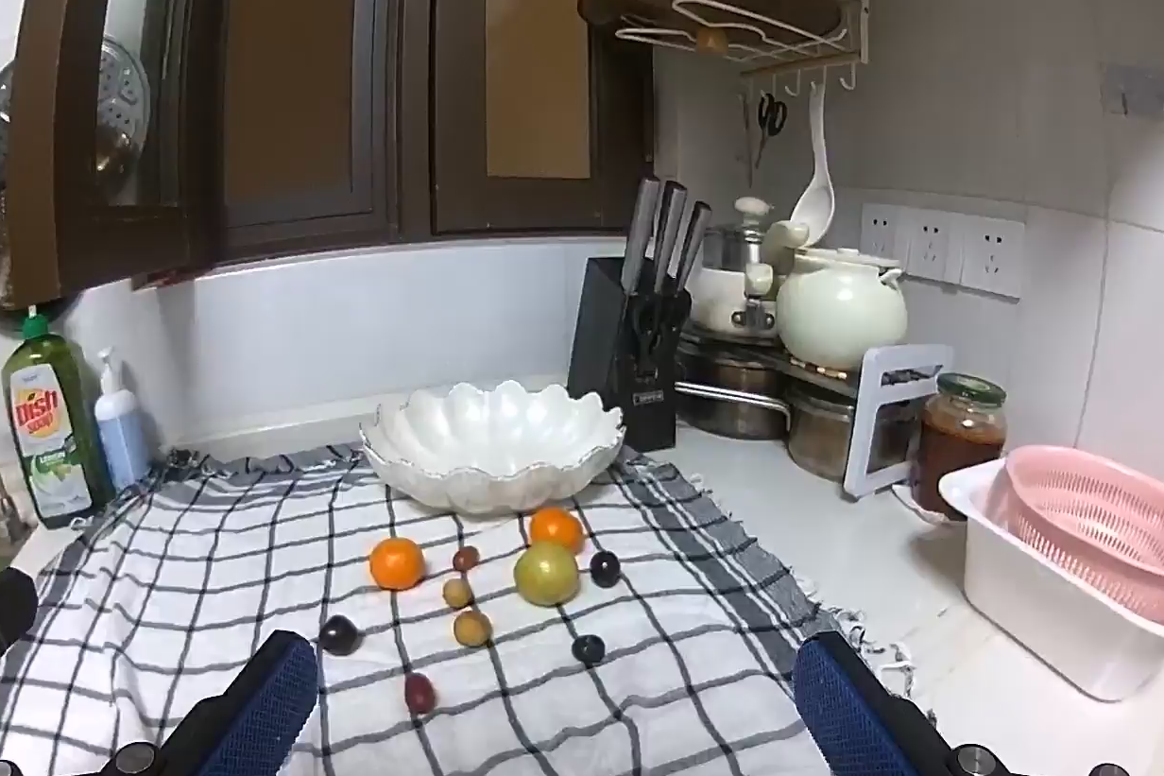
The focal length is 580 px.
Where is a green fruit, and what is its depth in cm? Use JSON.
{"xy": [544, 571], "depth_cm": 41.5}
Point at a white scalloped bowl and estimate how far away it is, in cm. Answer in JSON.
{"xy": [507, 447], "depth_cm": 70.3}
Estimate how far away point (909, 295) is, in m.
0.633
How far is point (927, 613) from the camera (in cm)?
39.4
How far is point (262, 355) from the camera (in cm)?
66.5
